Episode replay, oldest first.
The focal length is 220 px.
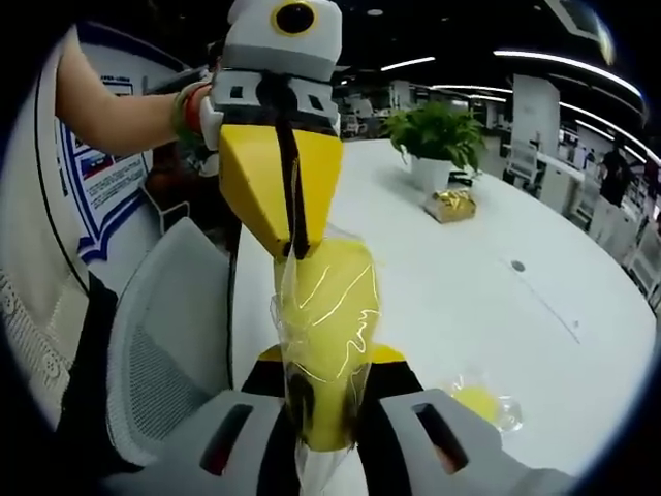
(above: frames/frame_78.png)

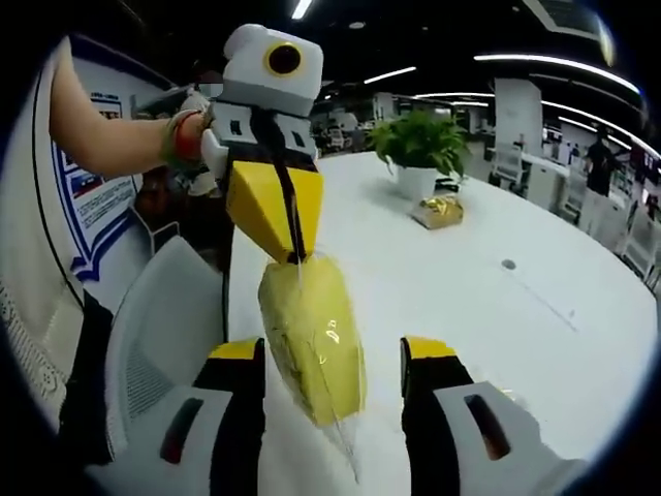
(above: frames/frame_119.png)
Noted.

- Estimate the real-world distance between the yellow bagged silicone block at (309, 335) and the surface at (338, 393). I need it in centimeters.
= 3.0
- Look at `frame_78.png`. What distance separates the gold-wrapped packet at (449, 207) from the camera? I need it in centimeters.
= 51.5
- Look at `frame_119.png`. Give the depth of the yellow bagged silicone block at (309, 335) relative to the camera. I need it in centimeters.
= 7.8
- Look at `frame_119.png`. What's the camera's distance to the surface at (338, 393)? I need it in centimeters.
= 7.6
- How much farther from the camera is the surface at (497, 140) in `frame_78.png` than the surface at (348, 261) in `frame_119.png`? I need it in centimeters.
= 302.3
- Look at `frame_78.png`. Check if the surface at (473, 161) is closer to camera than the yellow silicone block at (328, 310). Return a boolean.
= False
